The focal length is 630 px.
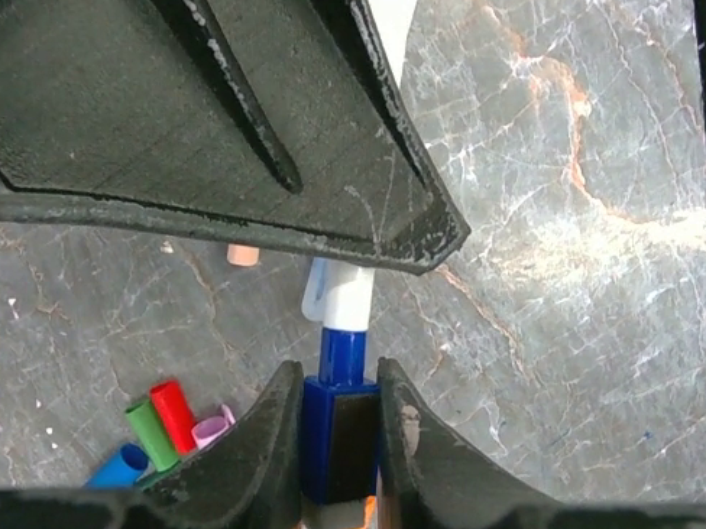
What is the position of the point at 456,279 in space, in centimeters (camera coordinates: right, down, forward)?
(4.1, 0.6, 25.0)

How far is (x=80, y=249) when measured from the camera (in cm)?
25.8

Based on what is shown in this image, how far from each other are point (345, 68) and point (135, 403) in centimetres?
21.1

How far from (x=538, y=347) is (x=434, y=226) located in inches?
5.96

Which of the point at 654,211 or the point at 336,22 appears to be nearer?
the point at 336,22

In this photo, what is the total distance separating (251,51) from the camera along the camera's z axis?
9.7 centimetres

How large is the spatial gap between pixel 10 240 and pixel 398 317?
0.539 ft

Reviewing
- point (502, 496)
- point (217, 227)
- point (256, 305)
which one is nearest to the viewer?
point (502, 496)

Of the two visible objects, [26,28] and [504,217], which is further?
[504,217]

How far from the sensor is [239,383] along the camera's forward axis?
26.5 centimetres

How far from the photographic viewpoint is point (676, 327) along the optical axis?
24.8cm

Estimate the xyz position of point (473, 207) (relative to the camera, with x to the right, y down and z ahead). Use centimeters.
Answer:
(4.7, -2.2, 24.4)

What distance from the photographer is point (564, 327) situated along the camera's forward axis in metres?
0.251

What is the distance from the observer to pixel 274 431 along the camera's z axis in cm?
9.7

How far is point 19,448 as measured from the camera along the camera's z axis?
278 mm

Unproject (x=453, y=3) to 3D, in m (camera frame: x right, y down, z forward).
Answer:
(0.036, -0.094, 0.230)

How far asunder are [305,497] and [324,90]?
7.4cm

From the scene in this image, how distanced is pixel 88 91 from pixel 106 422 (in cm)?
22.1

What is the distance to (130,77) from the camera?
8.9 cm

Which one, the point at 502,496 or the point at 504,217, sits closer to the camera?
the point at 502,496

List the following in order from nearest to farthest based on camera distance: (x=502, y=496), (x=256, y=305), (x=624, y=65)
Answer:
(x=502, y=496) < (x=624, y=65) < (x=256, y=305)

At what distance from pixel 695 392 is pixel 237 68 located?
239 millimetres

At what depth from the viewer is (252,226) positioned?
0.334 feet
